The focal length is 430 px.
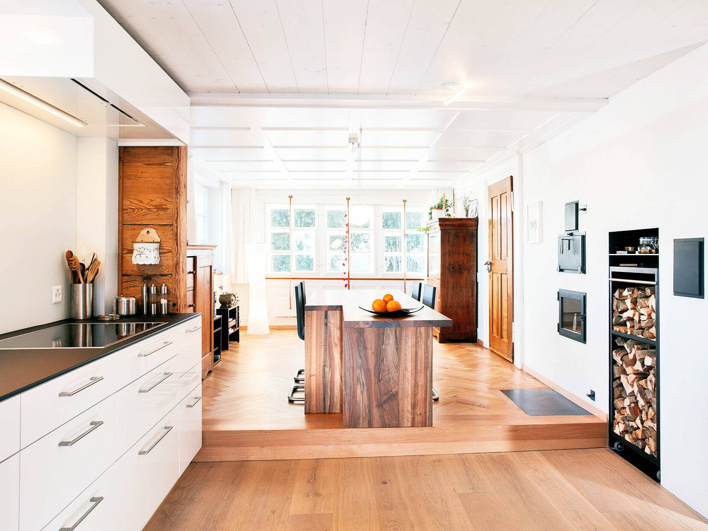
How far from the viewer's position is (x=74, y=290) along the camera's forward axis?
257 centimetres

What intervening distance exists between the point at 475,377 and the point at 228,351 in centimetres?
307

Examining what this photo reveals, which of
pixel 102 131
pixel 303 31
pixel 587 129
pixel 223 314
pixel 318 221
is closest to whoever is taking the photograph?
pixel 303 31

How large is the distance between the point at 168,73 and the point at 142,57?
0.43 m

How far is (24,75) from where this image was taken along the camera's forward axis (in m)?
1.78

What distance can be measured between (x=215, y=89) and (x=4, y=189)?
139cm

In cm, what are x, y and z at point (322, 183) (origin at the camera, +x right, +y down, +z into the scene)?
(-48, -128, 674)

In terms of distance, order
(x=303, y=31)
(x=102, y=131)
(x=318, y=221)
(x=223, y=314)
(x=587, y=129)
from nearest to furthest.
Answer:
1. (x=303, y=31)
2. (x=102, y=131)
3. (x=587, y=129)
4. (x=223, y=314)
5. (x=318, y=221)

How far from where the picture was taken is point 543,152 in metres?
3.97

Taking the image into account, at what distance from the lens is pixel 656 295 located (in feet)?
8.08

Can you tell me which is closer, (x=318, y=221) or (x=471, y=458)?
(x=471, y=458)

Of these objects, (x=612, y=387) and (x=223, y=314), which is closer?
(x=612, y=387)

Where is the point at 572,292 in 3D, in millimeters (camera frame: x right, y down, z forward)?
(1774, 216, 3408)

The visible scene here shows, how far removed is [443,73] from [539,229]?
1988mm

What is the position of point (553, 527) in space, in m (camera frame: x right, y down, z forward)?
(0.97, 1.28, 2.05)

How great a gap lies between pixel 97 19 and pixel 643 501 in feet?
11.7

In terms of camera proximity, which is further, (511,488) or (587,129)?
(587,129)

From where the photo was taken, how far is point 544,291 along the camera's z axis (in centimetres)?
395

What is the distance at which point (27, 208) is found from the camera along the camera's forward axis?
2306 millimetres

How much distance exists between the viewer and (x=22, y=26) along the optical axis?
1771 millimetres

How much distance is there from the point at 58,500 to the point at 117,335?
78cm

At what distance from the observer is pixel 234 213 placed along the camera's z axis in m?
7.03

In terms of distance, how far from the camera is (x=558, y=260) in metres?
3.63
